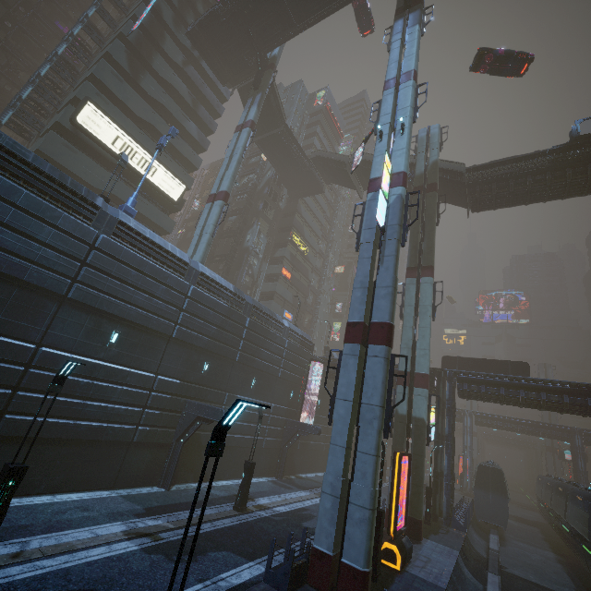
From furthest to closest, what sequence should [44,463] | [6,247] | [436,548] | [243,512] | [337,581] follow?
[436,548], [243,512], [44,463], [6,247], [337,581]

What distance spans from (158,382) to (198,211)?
42192 mm

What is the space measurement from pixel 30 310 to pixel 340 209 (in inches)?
2561

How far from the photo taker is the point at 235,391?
75.4ft

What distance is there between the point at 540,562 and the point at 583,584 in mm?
2812

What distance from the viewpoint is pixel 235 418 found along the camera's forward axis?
222 inches

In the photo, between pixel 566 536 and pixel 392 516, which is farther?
pixel 566 536

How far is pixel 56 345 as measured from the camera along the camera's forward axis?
44.7 ft

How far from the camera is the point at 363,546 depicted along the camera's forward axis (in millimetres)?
10359

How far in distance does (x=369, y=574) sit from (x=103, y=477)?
13323 mm

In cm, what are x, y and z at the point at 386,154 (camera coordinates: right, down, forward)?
(492, -762, 1598)

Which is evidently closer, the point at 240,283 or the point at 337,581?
the point at 337,581

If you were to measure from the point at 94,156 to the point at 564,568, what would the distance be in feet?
170

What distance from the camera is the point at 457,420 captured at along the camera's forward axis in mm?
50812

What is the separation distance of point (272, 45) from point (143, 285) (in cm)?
3147

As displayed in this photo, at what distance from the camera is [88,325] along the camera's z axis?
48.3 ft

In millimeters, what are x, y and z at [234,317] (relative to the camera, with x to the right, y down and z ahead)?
(-4737, 1674, 22797)

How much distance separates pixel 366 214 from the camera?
16.6 m

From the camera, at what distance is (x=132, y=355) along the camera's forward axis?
54.1 ft

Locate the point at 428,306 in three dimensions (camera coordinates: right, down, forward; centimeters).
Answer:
(1058, 84, 2344)

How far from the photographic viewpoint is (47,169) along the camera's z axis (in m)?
13.9

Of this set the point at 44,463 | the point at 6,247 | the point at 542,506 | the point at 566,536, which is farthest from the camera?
the point at 542,506

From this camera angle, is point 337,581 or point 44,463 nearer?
point 337,581
